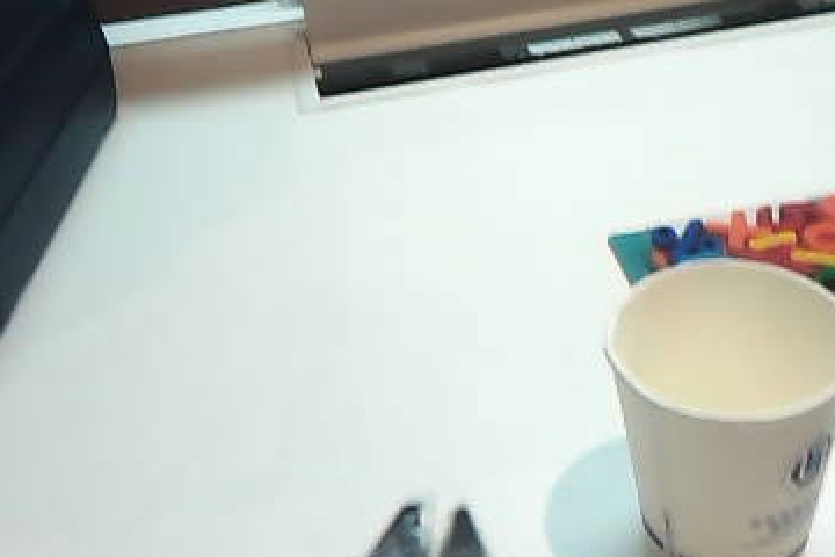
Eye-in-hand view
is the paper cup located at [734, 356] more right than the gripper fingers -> Yes
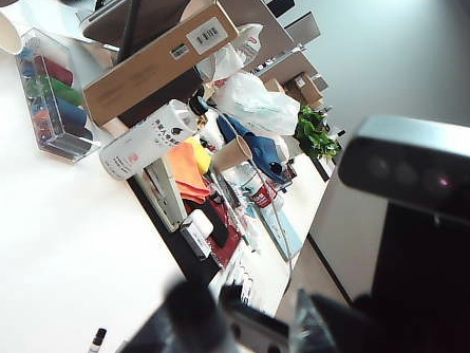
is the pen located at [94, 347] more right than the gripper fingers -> No
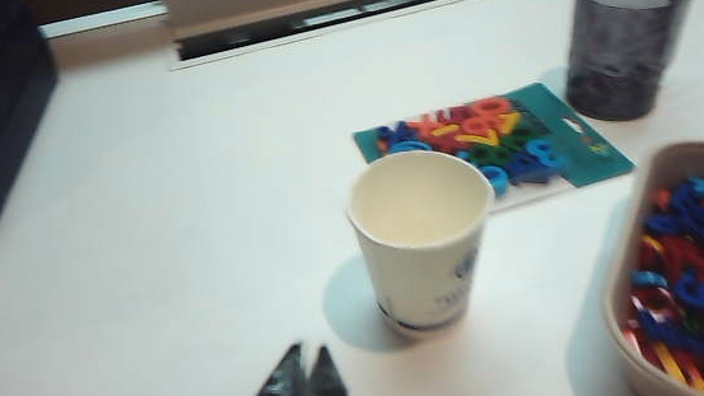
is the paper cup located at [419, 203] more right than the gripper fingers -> Yes
